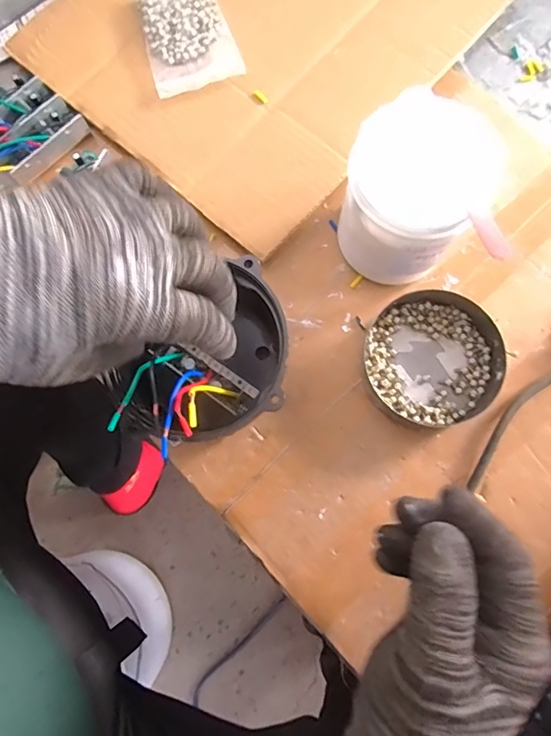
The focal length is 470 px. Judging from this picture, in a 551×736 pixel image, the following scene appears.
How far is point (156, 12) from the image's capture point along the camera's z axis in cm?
43.8

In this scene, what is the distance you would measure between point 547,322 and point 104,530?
31.76 inches

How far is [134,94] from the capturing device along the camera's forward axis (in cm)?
42.9

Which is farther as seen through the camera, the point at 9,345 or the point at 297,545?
the point at 297,545

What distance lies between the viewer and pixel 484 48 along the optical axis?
18.03 inches

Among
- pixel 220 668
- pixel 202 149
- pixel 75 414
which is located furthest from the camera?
pixel 220 668

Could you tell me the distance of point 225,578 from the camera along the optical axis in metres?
0.881

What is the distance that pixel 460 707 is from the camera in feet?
0.650

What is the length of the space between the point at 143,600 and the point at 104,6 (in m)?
0.812

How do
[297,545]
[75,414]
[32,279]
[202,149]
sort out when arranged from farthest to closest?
[75,414], [202,149], [297,545], [32,279]

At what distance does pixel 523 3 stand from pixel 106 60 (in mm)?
407

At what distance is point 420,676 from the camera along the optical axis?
0.660 feet

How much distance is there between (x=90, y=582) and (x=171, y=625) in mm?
210

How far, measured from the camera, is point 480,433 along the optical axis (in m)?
0.376

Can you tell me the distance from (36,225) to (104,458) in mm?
576

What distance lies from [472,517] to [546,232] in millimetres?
293

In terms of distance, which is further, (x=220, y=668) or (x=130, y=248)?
(x=220, y=668)

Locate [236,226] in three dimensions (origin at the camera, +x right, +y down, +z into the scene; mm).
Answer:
(-33, -121, 408)

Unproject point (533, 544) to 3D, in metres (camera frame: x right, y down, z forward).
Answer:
(0.195, 0.133, 0.359)

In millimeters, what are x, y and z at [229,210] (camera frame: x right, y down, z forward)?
(-40, -137, 411)

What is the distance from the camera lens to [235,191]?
0.415 metres

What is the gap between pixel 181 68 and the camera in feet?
1.424

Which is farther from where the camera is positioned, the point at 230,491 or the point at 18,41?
the point at 18,41
